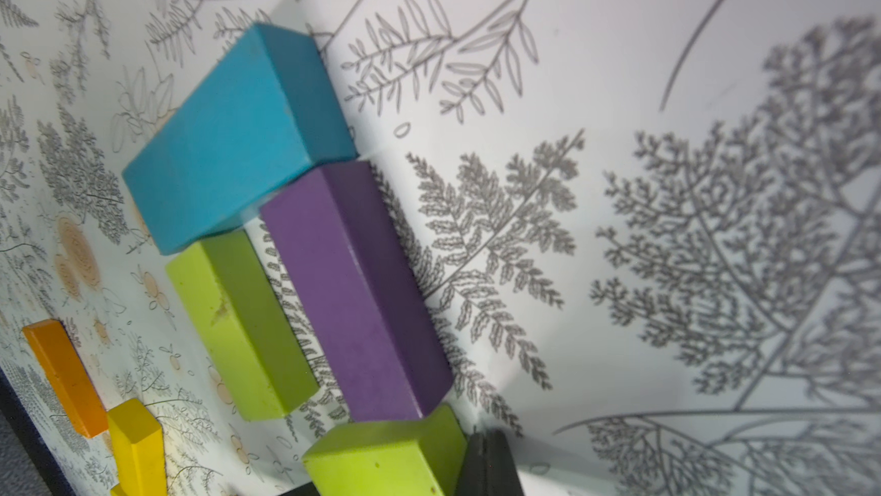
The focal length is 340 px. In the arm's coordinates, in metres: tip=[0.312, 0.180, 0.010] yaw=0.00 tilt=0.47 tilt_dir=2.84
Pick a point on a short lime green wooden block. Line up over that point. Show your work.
Short lime green wooden block: pixel (384, 470)
Where the gripper would land: (487, 444)
Error right in the picture: about -0.024 m
Error up in the picture: about -0.004 m
Picture right, in the arm's axes = (cos(yaw), sin(yaw)) = (cos(0.00), sin(0.00)) = (1.000, 0.000)
Picture up, in the arm's axes = (-sin(yaw), cos(yaw)) = (0.000, 1.000)
Move = error right * picture right + error up * picture up = -0.024 * (1.000, 0.000) + (-0.004) * (0.000, 1.000) = (-0.024, -0.004) m
Goal = tip + move = (0.312, 0.180) + (-0.024, -0.004) = (0.288, 0.176) m
Distance to move = sqrt((-0.024)^2 + (-0.004)^2) = 0.024 m
Already lined up (within 0.02 m)? 0.024 >= 0.02, so no
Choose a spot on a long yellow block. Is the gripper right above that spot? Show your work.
Long yellow block: pixel (133, 426)
Where the gripper would land: (487, 444)
Error right in the picture: about -0.234 m
Error up in the picture: about -0.082 m (measured parallel to the ground, though from here the point appears above the landing spot)
Picture right, in the arm's axes = (cos(yaw), sin(yaw)) = (cos(0.00), sin(0.00)) = (1.000, 0.000)
Picture up, in the arm's axes = (-sin(yaw), cos(yaw)) = (0.000, 1.000)
Move = error right * picture right + error up * picture up = -0.234 * (1.000, 0.000) + (-0.082) * (0.000, 1.000) = (-0.234, -0.082) m
Goal = tip + move = (0.312, 0.180) + (-0.234, -0.082) = (0.078, 0.098) m
Distance to move = sqrt((-0.234)^2 + (-0.082)^2) = 0.248 m
Lined up (within 0.02 m)? 0.248 >= 0.02, so no
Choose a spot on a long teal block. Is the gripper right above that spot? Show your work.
Long teal block: pixel (259, 124)
Where the gripper would land: (487, 444)
Error right in the picture: about -0.050 m
Error up in the picture: about 0.080 m
Picture right, in the arm's axes = (cos(yaw), sin(yaw)) = (cos(0.00), sin(0.00)) = (1.000, 0.000)
Picture up, in the arm's axes = (-sin(yaw), cos(yaw)) = (0.000, 1.000)
Move = error right * picture right + error up * picture up = -0.050 * (1.000, 0.000) + 0.080 * (0.000, 1.000) = (-0.050, 0.080) m
Goal = tip + move = (0.312, 0.180) + (-0.050, 0.080) = (0.262, 0.260) m
Distance to move = sqrt((-0.050)^2 + 0.080^2) = 0.094 m
Lined up (within 0.02 m)? 0.094 >= 0.02, so no
